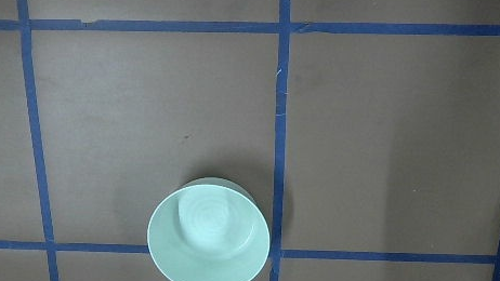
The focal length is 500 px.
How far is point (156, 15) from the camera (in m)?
0.463
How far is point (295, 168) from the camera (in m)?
0.504
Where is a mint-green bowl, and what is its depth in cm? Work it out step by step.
Location: (208, 232)
Endpoints: (159, 268), (258, 208)
Size in pixels = √((258 − 159)² + (268 − 208)²) = 116 px
Real size ≈ 11.5 cm
Depth = focal length × real size ÷ size in pixels = 500 × 11.5 ÷ 116 = 49.6 cm
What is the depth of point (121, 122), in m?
0.497
